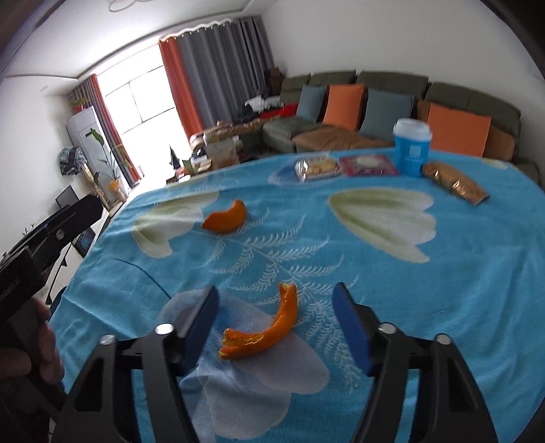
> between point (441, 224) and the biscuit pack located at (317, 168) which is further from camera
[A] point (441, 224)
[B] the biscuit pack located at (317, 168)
B
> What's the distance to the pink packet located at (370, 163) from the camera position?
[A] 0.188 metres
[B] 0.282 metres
B
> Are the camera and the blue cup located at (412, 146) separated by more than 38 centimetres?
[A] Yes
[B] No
B
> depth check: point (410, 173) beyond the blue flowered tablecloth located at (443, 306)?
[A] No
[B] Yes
B
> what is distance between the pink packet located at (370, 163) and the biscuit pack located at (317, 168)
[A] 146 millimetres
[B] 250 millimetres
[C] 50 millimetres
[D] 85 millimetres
D
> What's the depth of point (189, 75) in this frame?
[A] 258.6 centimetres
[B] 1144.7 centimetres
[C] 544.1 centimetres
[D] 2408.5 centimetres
A
